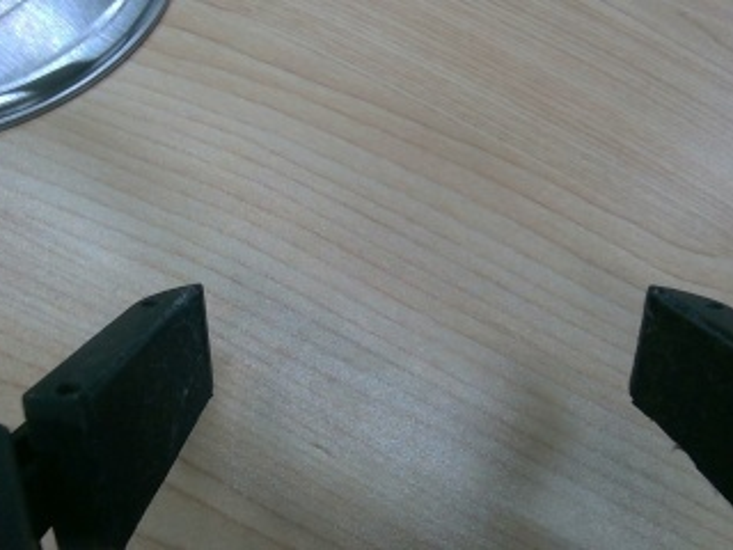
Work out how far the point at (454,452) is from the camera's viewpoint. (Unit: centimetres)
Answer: I'd estimate 10.6cm.
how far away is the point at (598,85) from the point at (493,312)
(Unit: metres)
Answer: About 0.087m, straight-line.
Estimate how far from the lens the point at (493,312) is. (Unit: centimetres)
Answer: I'd say 11.9cm.
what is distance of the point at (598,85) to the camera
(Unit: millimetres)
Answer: Approximately 153mm.
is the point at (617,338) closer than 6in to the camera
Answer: yes
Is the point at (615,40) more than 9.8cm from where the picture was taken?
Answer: yes
